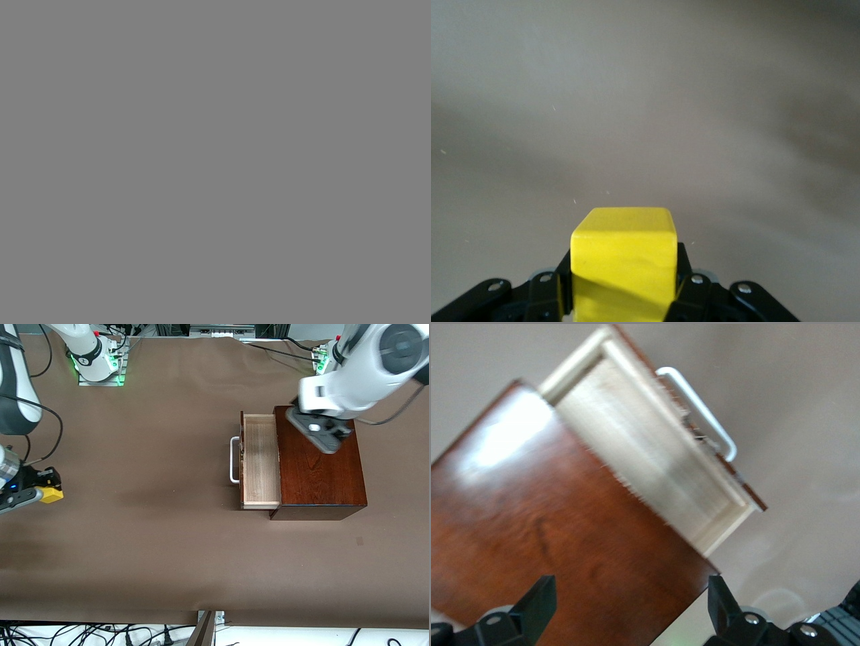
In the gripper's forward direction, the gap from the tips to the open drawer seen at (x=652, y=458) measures 24.0cm.
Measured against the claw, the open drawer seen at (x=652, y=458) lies right.
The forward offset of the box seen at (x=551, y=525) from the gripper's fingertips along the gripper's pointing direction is 13.5cm.
